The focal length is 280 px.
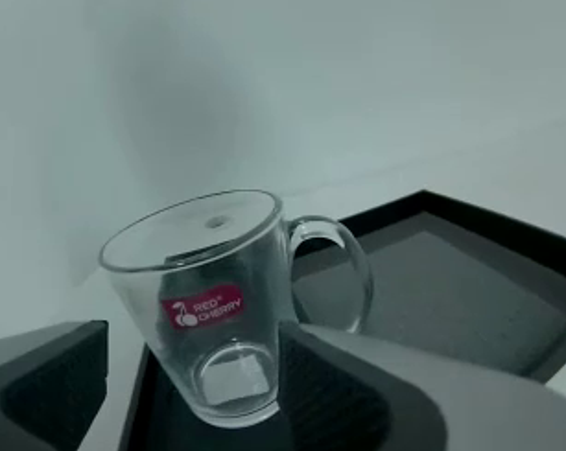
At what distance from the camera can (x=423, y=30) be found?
0.43 m

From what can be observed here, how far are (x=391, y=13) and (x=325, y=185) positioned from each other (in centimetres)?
31.3

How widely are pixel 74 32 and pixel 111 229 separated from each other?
308mm

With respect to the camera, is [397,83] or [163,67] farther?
[397,83]

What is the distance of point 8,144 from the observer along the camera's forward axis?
0.872 feet

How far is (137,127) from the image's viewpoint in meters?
0.34

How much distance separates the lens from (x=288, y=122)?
412 millimetres

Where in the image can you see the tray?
(500, 277)

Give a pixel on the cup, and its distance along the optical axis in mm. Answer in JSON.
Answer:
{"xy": [212, 302], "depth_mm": 90}

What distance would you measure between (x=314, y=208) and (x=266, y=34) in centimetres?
26.5

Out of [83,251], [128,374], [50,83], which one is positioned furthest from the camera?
[83,251]

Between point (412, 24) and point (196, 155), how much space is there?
43.7 centimetres

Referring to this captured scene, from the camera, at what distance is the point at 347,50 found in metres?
0.40

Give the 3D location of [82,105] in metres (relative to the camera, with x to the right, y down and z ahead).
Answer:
(-0.270, -0.166, 0.293)

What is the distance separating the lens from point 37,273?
360mm

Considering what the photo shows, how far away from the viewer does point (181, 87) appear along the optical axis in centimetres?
33.8

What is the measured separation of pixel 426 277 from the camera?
237 mm

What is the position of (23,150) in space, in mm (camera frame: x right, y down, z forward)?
(-373, -105, 279)

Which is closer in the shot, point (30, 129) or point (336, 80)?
point (30, 129)
